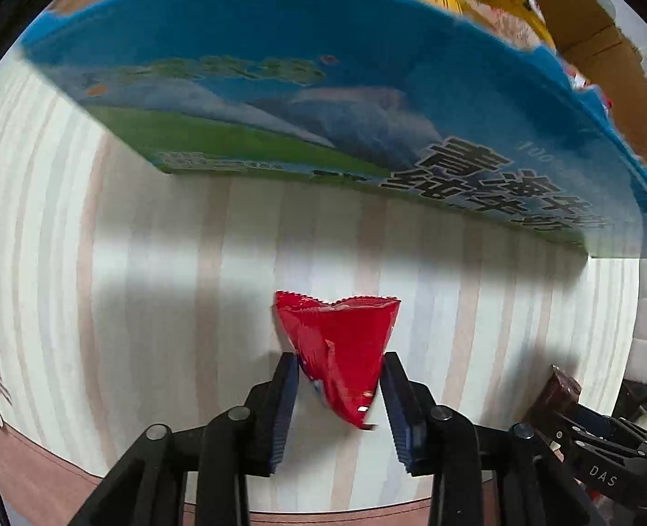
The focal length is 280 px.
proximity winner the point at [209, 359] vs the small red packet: the small red packet
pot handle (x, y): no pot handle visible
